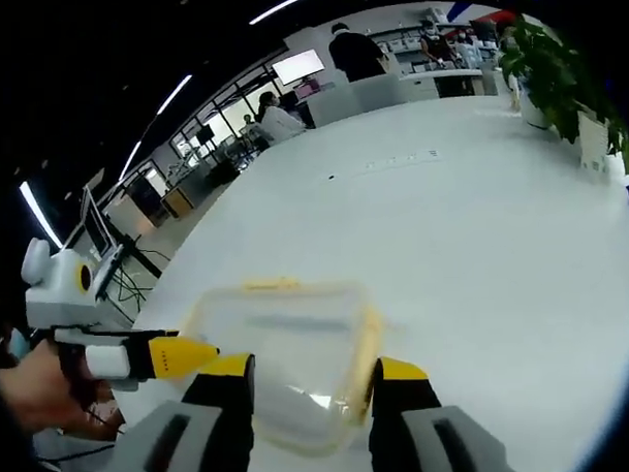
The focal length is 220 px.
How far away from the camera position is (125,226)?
161.87 inches

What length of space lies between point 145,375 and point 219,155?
539.4 cm

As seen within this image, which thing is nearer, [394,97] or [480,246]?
[480,246]

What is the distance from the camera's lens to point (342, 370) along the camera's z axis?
0.13 m

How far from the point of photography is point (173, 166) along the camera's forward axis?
4.35m

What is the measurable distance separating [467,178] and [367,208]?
0.17 metres

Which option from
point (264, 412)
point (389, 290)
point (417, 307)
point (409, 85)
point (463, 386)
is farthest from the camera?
point (409, 85)

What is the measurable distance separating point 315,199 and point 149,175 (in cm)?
637.7

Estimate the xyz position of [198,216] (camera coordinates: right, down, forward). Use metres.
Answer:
(-2.115, -0.389, 3.580)

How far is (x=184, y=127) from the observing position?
449.3 centimetres

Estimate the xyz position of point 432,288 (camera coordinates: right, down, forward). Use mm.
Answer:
(110, 47, 177)

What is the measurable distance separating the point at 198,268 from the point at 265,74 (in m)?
5.48

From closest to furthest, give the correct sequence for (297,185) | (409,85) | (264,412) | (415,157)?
1. (264,412)
2. (415,157)
3. (297,185)
4. (409,85)

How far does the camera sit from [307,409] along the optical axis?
12.2 cm

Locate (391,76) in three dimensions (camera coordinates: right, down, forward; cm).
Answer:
(33.7, -69.9, 71.5)

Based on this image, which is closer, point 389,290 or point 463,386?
point 463,386

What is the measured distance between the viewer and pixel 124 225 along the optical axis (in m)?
4.09

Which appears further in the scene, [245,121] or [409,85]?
[245,121]

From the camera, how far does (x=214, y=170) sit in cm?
445.1

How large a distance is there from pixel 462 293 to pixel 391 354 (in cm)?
8.3

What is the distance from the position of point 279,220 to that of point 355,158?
229mm

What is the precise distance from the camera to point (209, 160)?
4576mm

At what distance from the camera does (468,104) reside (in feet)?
1.67
